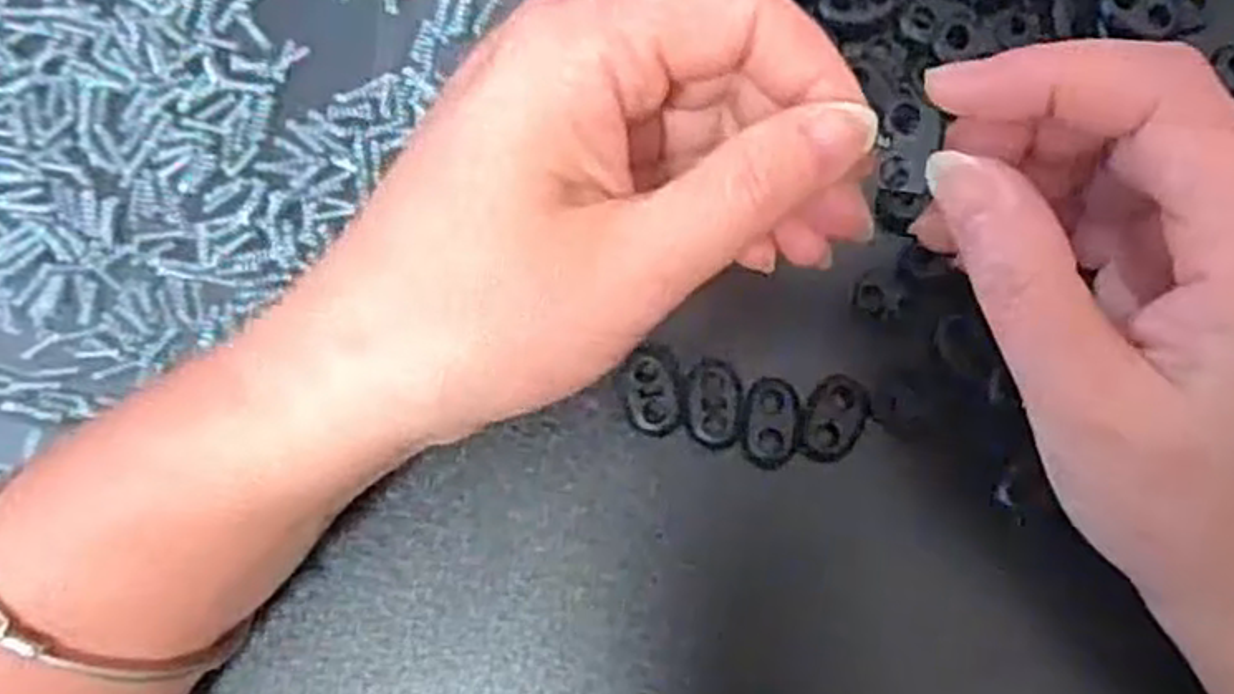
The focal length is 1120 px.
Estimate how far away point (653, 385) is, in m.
0.280
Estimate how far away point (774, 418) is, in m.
0.282
